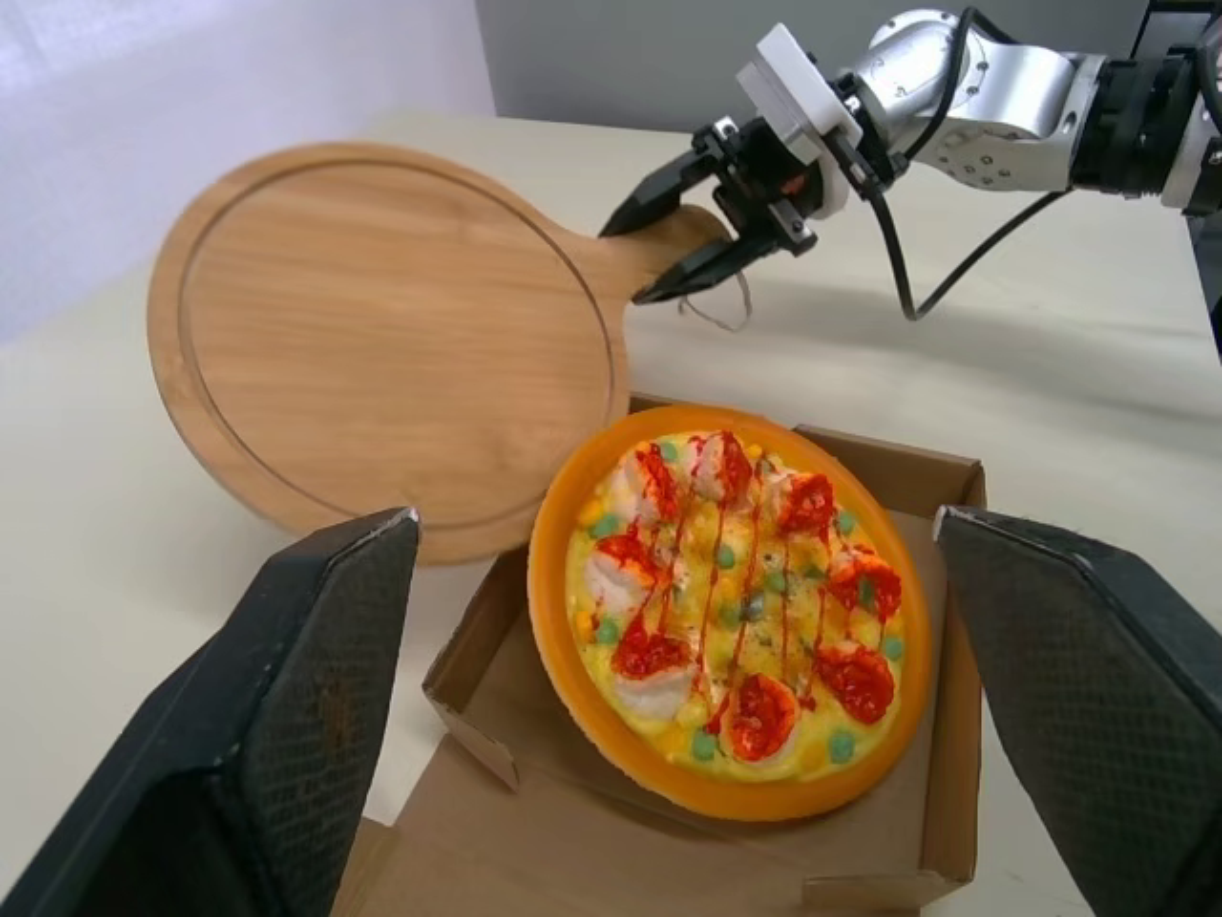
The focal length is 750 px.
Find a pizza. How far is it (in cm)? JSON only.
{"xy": [736, 606], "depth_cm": 29.4}
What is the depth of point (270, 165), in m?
0.299
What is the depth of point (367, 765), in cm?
7.9
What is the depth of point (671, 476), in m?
0.316
